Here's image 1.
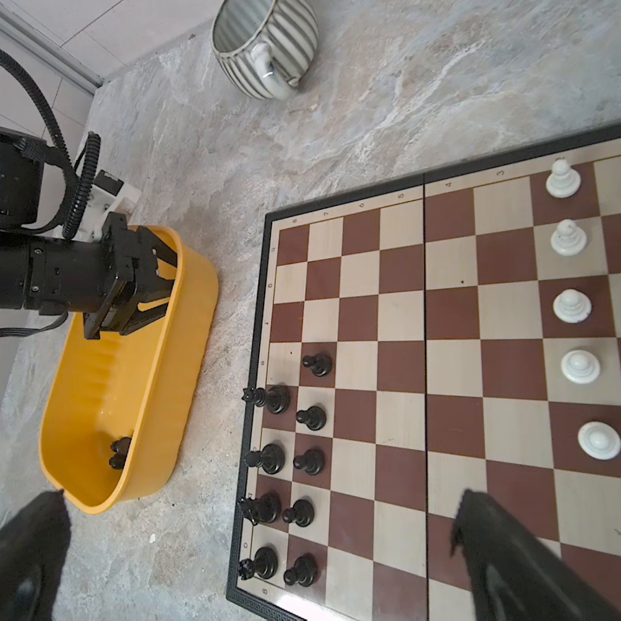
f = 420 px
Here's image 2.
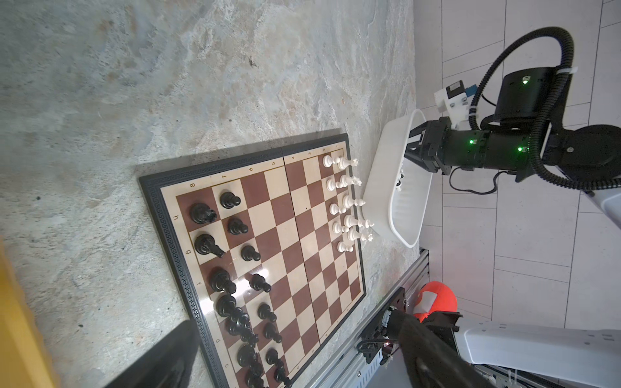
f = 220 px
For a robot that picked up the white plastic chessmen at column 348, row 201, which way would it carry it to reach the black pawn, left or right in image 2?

left

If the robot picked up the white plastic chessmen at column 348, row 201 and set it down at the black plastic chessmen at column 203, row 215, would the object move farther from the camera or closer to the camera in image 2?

closer

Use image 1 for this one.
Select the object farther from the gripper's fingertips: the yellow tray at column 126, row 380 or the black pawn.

the yellow tray

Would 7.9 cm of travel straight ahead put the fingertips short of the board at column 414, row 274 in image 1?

yep

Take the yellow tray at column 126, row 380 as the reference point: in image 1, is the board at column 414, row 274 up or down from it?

up

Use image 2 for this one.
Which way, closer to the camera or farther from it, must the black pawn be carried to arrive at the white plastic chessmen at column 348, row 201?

farther

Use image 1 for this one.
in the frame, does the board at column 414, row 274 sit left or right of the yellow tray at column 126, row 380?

right

